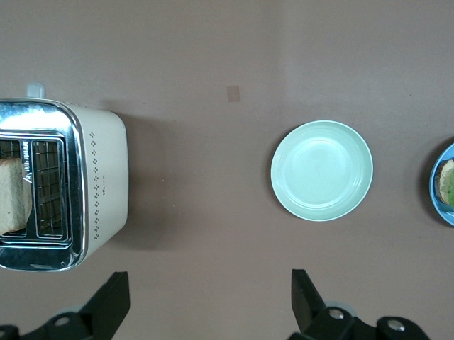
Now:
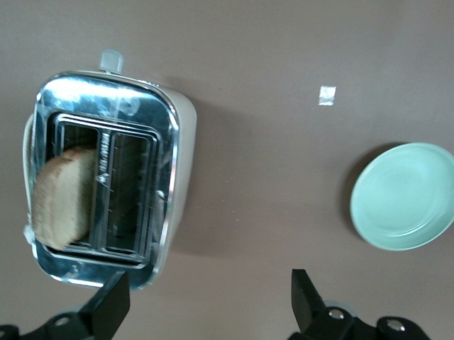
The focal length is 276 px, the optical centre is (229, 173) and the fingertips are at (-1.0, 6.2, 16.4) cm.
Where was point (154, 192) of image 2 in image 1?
[68, 182]
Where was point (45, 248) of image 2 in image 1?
out of view
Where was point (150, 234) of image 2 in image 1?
[71, 218]
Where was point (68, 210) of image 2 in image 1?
[3, 206]
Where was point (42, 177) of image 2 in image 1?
out of view
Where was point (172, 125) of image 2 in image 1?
[72, 127]
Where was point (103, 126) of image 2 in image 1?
[22, 136]
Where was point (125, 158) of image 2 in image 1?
[50, 162]
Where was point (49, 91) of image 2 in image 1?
out of view
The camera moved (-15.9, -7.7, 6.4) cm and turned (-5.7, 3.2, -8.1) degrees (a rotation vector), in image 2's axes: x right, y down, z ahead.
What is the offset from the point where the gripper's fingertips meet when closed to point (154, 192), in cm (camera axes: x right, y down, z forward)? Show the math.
Same point in image 1: (68, 182)
Lens distortion: small
Without the rotation = (68, 182) rotated by (5.7, -3.2, 8.1) degrees = (48, 130)
Disparity in x = 48 − 154 = -106 px
Pixels from centre = 48 − 229 = -181 px
Depth = (focal length × move right − pixels from centre × move ahead) / disparity = (276 × (-15.9) − (-181) × 6.4) / (-106) = (-4388.4 − (-1158.4)) / (-106) = -3230 / (-106) = 30.5 cm
Right of the camera = (x − centre x) × depth / focal length = (154 − 229) × 30.5 / 276 = -8.3 cm
Down from the camera = (y − centre y) × depth / focal length = (192 − 173) × 30.5 / 276 = 2.1 cm
From the fingertips = (right, down, depth) − fingertips = (-8.3, 2.1, 30.5) − (-1.0, 6.2, 16.4) = (-7.3, -4.1, 14.1) cm
Between the fingers? no
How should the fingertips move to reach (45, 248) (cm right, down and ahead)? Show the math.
Same point in image 1: out of view, so can't triangulate
Depth ≈ 30.8 cm
Right of the camera ≈ -20.8 cm
Down from the camera ≈ 8.6 cm
From the fingertips = (right, down, depth) − fingertips = (-20.8, 8.6, 30.8) − (-1.0, 6.2, 16.4) = (-19.8, 2.4, 14.4) cm
Between the fingers? no
